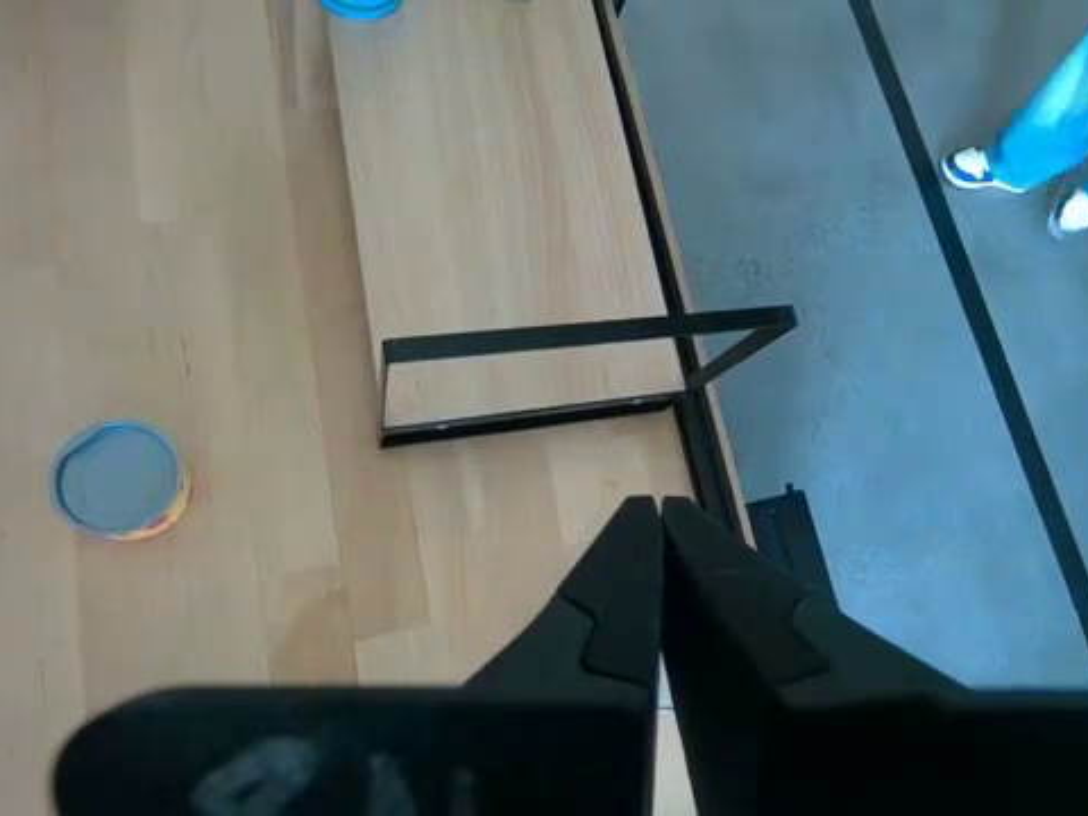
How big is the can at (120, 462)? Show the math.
Real span ≈ 6.6 cm
Edge pixels: (120, 420), (120, 540)
Span in the image = 540 - 420 = 120 px
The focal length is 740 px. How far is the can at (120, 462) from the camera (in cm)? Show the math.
Distance = focal length * real span / span in the image = 740 * 6.6 / 120 = 40.7 cm
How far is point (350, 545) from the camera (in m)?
0.45
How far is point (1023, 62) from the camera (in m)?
2.11
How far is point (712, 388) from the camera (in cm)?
52.7
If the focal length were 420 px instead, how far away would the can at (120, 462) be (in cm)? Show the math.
Distance = focal length * real span / span in the image = 420 * 6.6 / 120 = 23.1 cm
